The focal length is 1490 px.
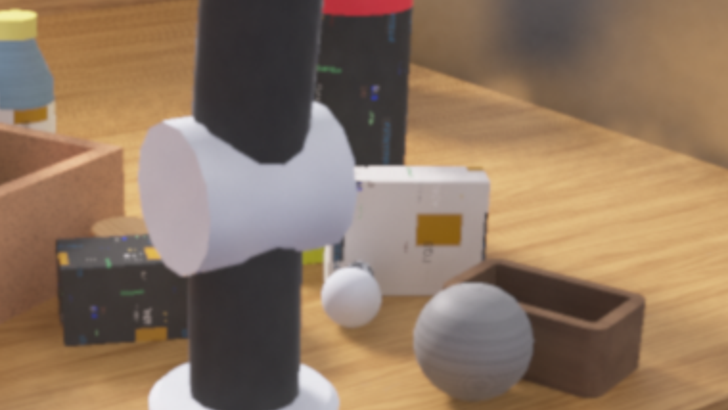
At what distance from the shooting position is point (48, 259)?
2.811 ft

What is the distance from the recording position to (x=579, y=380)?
76.7cm

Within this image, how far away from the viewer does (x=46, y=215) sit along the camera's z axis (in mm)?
848

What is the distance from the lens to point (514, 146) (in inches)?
46.90

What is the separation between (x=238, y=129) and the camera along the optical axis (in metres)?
0.611

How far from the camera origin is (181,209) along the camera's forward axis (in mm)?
625

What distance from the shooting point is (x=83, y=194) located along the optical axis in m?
0.875

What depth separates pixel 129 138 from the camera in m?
1.181
